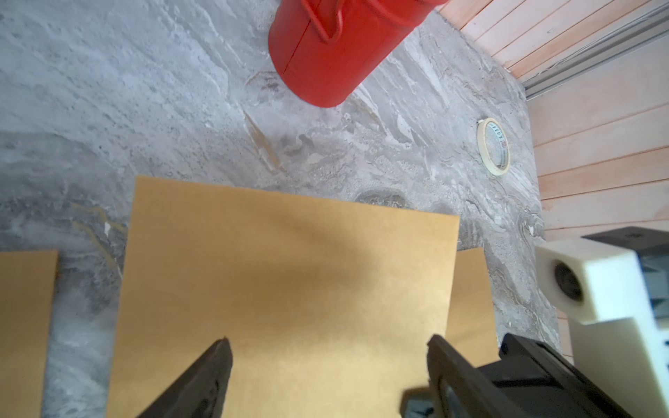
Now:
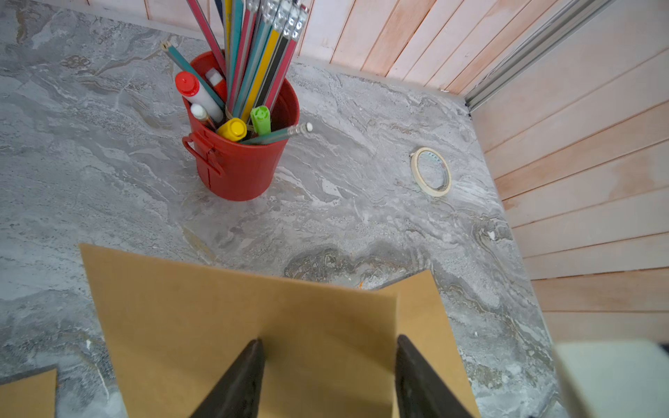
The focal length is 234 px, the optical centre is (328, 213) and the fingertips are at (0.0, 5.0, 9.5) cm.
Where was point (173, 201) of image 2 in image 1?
[236, 75]
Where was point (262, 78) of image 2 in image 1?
out of view
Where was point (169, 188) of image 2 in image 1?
[232, 55]
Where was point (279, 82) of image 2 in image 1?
out of view
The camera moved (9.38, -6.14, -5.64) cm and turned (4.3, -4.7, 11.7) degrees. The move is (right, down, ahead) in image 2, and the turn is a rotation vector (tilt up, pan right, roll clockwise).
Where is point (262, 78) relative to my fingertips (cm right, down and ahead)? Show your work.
Match in image 1: out of view, so can't triangulate
Depth by eye ~ 18.7 cm
Right of the camera ~ -5.3 cm
Down from the camera ~ -10.1 cm
Offset = (right, down, depth) - fingertips = (-5.3, -10.1, 18.7) - (0.0, 5.0, 9.5) = (-5.3, -15.1, 9.2) cm
Between the fingers? no
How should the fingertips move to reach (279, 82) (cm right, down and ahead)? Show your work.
Match in image 1: out of view, so can't triangulate
Depth by eye ~ 19.7 cm
Right of the camera ~ -4.1 cm
Down from the camera ~ -10.3 cm
Offset = (right, down, depth) - fingertips = (-4.1, -10.3, 19.7) - (0.0, 5.0, 9.5) = (-4.1, -15.3, 10.2) cm
Between the fingers? no
